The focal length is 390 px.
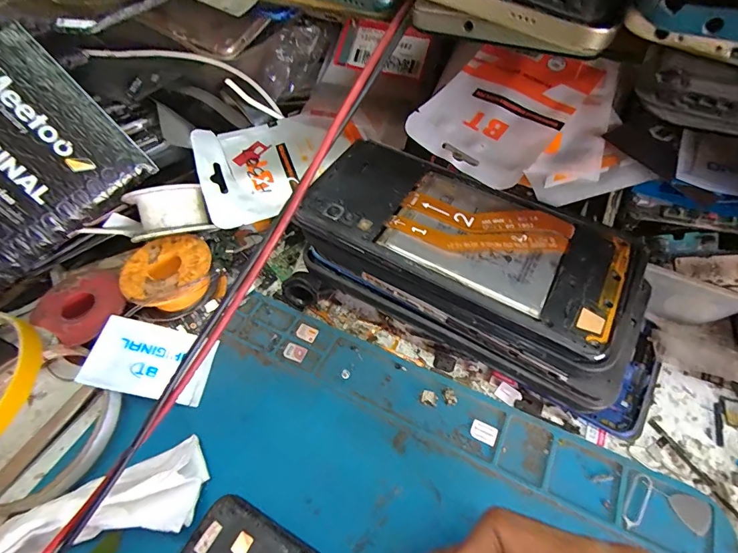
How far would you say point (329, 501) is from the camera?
18.7cm

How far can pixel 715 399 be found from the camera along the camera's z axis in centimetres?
20.4

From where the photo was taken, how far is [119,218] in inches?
10.54

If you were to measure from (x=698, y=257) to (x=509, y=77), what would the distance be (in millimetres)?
147

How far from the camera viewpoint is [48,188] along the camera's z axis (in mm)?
224

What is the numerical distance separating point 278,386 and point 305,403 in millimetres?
19

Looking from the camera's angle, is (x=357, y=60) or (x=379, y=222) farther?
(x=357, y=60)

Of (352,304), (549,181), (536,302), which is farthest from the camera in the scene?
(352,304)

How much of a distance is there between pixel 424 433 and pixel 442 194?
12.4cm

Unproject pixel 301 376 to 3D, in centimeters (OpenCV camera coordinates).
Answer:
(-3.8, 5.7, 22.5)

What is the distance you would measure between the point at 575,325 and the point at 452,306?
0.167 ft

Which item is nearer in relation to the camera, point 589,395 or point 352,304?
point 589,395

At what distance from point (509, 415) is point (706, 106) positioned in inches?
6.08

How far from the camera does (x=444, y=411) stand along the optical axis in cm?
20.6

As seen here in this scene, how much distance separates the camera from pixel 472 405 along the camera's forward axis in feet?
0.68

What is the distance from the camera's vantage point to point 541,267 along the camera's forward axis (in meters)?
0.18

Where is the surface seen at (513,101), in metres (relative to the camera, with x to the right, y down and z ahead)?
(0.086, -0.104, 0.234)

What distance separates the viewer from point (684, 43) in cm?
10.5

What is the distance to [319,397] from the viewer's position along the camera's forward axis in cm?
21.7

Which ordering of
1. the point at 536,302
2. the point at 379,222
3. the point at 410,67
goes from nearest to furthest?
1. the point at 536,302
2. the point at 379,222
3. the point at 410,67

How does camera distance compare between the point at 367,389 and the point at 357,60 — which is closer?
the point at 367,389

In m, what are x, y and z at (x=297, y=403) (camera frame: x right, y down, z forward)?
(-0.040, 0.070, 0.217)

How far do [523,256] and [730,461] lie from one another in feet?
0.46
